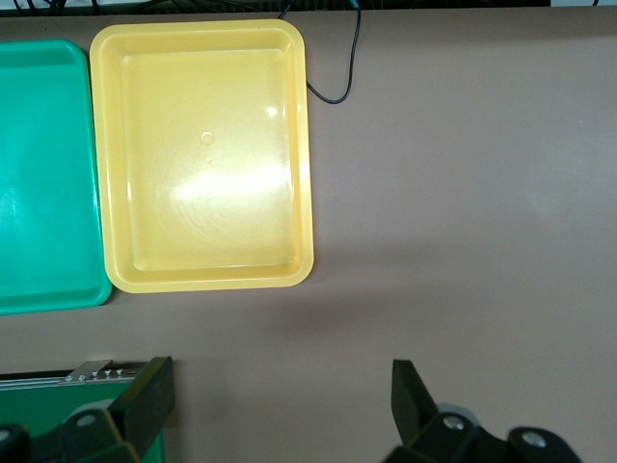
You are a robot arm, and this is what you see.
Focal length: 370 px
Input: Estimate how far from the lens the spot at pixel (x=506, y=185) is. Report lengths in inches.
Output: approx. 20.1in
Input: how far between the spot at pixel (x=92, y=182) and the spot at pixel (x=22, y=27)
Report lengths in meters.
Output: approx. 0.216m
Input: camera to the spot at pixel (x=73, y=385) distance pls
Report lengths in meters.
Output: approx. 0.434m
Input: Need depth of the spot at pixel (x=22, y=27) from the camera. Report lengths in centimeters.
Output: approx. 47.9cm
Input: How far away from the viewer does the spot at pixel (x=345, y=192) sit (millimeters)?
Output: approx. 502mm
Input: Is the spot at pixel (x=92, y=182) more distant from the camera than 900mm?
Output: nope
